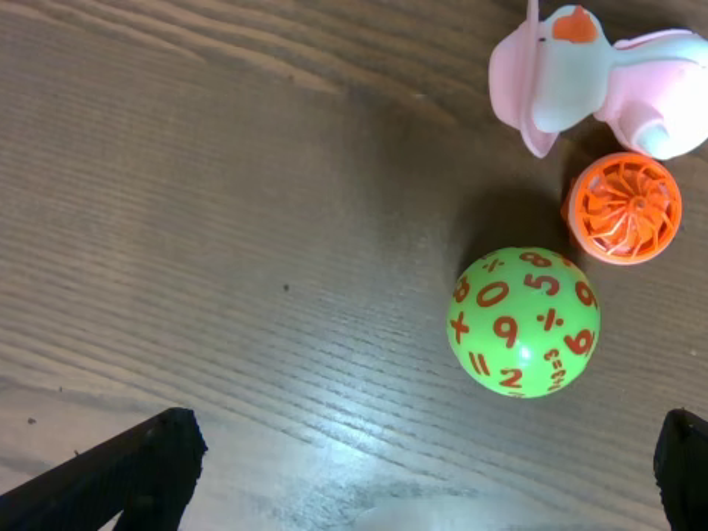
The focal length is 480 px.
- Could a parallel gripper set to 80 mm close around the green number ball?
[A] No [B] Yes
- B
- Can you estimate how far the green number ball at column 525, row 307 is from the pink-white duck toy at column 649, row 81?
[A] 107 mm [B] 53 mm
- A
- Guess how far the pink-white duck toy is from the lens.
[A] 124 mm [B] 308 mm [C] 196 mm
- C
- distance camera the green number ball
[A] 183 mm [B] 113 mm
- A
